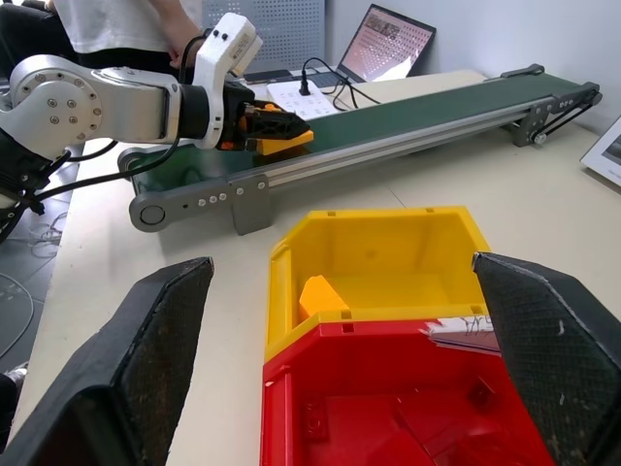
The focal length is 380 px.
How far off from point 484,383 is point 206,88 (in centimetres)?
31.8

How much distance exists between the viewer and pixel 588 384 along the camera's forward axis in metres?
0.061

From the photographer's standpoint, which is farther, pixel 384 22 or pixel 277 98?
pixel 384 22

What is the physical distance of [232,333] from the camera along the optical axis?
32.8 centimetres

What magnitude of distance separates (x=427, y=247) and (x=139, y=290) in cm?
31.1

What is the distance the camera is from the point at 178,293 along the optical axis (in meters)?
0.078

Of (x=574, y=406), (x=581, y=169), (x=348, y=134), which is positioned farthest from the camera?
(x=581, y=169)

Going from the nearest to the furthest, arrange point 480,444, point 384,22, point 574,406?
point 574,406, point 480,444, point 384,22

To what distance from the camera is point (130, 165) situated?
391 mm

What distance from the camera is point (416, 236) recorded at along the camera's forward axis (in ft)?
1.128

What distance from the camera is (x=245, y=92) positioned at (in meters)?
0.353

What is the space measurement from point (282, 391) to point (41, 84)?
0.270 metres

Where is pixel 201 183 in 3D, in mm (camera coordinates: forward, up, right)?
(365, 46, -99)

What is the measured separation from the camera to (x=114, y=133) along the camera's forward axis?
0.317 meters

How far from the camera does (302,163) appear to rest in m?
0.408

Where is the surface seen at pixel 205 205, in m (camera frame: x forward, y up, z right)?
(0.371, 0.026, -0.097)

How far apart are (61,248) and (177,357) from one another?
0.415m

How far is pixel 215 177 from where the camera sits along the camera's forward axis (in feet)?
1.247

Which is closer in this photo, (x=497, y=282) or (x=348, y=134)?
(x=497, y=282)

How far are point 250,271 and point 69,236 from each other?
21.8cm

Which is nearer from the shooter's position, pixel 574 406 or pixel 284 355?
pixel 574 406

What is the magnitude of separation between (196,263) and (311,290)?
0.224 meters

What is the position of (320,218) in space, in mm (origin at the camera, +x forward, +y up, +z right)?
(331, 12, 13)
